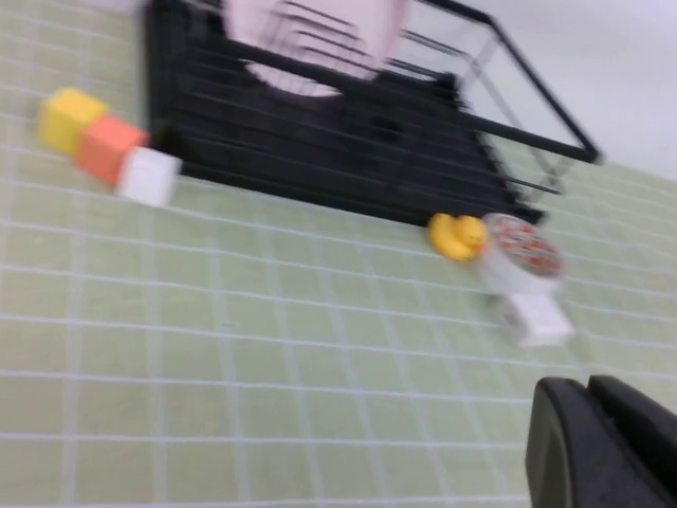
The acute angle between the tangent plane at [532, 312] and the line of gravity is 89 degrees.
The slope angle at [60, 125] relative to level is 86 degrees.
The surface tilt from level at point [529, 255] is 31 degrees.
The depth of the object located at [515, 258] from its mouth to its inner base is 2 centimeters.
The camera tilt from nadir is 53 degrees.
